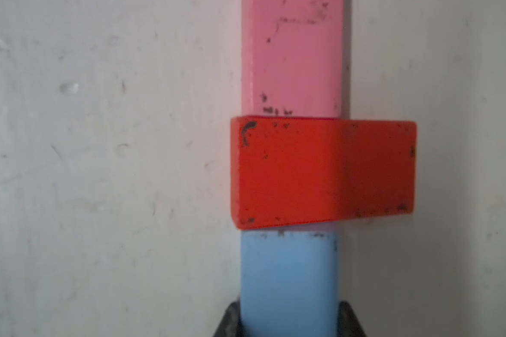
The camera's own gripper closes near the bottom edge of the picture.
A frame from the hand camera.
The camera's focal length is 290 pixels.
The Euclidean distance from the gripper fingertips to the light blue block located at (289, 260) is 25 millimetres.
